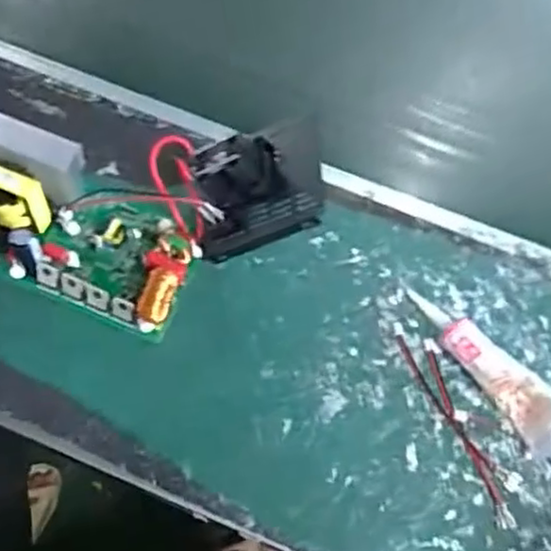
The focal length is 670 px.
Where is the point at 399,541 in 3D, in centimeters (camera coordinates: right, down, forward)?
(8.0, 17.2, 42.4)

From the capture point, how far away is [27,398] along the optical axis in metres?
0.437

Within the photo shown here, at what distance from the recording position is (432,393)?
476 mm

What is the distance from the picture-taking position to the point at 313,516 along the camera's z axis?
1.389ft

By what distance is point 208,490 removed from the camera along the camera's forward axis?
43.1cm

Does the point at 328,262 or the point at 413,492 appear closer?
the point at 413,492

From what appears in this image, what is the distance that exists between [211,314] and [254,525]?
15.3 cm

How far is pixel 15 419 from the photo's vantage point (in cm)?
42.8

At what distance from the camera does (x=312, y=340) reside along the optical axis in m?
0.485

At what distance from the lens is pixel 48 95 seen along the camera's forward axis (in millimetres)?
563

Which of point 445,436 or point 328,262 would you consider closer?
point 445,436

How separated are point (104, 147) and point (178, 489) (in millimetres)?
279

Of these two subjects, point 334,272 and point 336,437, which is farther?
point 334,272

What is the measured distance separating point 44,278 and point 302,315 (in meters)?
0.185

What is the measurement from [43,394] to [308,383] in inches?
7.21

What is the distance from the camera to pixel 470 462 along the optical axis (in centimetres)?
45.6

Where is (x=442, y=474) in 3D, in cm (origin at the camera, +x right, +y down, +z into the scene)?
(11.1, 13.5, 45.0)

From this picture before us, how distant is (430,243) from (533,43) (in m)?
0.975

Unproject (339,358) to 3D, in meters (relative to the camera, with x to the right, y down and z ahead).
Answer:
(0.044, 0.062, 0.480)

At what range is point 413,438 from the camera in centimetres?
45.9

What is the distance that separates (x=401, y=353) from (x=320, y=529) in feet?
0.459
